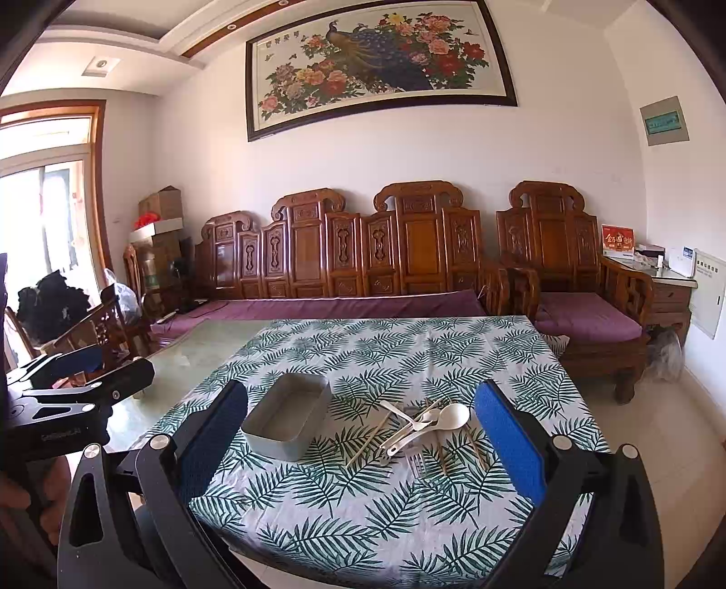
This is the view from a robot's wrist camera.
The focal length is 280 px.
The depth of point (417, 342) is 80 cm.
Point (274, 325) appears at a camera distance of 104 cm.
From the viewpoint of this photo, point (369, 276) is 164 cm away.
